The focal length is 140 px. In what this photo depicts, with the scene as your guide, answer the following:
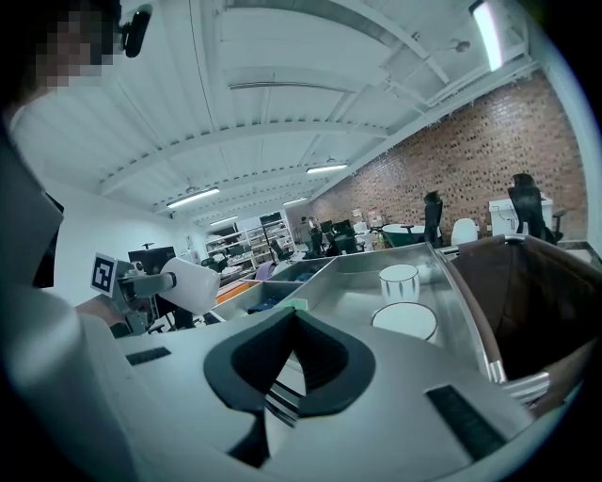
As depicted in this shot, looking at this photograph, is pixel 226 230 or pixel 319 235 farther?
pixel 226 230

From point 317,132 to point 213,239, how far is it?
166.15 inches

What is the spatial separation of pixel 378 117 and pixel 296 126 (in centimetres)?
168.8

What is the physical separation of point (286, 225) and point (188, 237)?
10.593 ft

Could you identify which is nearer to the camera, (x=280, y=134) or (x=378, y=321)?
(x=378, y=321)

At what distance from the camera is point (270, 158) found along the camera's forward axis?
280.1 centimetres

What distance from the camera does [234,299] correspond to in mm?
424

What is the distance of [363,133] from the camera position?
7.469ft

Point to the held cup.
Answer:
[193,283]

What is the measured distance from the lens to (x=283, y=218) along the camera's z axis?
4729mm

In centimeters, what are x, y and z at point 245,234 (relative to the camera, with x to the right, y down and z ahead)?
(-178.3, -13.5, 453.8)

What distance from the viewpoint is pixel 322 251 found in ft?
11.442

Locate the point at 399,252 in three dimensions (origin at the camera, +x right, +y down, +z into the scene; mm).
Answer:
(329, 45, 405)

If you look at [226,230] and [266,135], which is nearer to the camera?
[266,135]

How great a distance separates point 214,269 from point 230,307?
3693mm

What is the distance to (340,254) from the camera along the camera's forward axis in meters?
2.482

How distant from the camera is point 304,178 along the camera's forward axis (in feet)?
14.003

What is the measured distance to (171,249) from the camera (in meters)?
2.269
